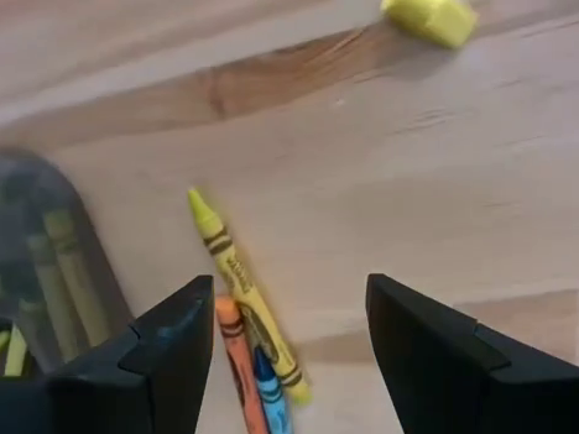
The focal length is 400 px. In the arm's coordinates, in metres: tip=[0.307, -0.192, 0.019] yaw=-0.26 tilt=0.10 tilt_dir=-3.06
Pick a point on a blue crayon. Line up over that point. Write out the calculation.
Blue crayon: at (275, 407)
Where the gripper would land: (295, 250)
Offset right in the image ≈ -0.006 m
Offset up in the image ≈ -0.068 m
Image right, in the arm's axes = (cos(yaw), sin(yaw)) = (cos(-0.26), sin(-0.26)) = (0.966, -0.257)
Image up, in the arm's axes = (-sin(yaw), cos(yaw)) = (0.257, 0.966)
Move = offset right × image right + offset up × image up = -0.006 × (0.966, -0.257) + (-0.068) × (0.257, 0.966) = (-0.023, -0.064) m
New position = tip + move = (0.307, -0.192) + (-0.023, -0.064) = (0.284, -0.256) m
Distance to move = √((-0.023)² + (-0.064)²) = 0.068 m
Lined up before moving (within 0.02 m)? 0.068 ≥ 0.02, so no
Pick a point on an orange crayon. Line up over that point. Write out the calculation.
Orange crayon: at (228, 315)
Where the gripper would land: (295, 250)
Offset right in the image ≈ -0.023 m
Offset up in the image ≈ -0.026 m
Image right, in the arm's axes = (cos(yaw), sin(yaw)) = (cos(-0.26), sin(-0.26)) = (0.966, -0.257)
Image up, in the arm's axes = (-sin(yaw), cos(yaw)) = (0.257, 0.966)
Move = offset right × image right + offset up × image up = -0.023 × (0.966, -0.257) + (-0.026) × (0.257, 0.966) = (-0.029, -0.019) m
New position = tip + move = (0.307, -0.192) + (-0.029, -0.019) = (0.278, -0.211) m
Distance to move = √((-0.029)² + (-0.019)²) = 0.035 m
Lined up before moving (within 0.02 m)? 0.035 ≥ 0.02, so no
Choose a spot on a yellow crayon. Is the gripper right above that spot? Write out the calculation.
Yellow crayon: at (218, 240)
Where the gripper would land: (295, 250)
Offset right in the image ≈ -0.026 m
Offset up in the image ≈ 0.003 m
Image right, in the arm's axes = (cos(yaw), sin(yaw)) = (cos(-0.26), sin(-0.26)) = (0.966, -0.257)
Image up, in the arm's axes = (-sin(yaw), cos(yaw)) = (0.257, 0.966)
Move = offset right × image right + offset up × image up = -0.026 × (0.966, -0.257) + 0.003 × (0.257, 0.966) = (-0.024, 0.010) m
New position = tip + move = (0.307, -0.192) + (-0.024, 0.010) = (0.283, -0.182) m
Distance to move = √((-0.024)² + 0.010²) = 0.026 m
Lined up (within 0.02 m)? 0.026 ≥ 0.02, so no
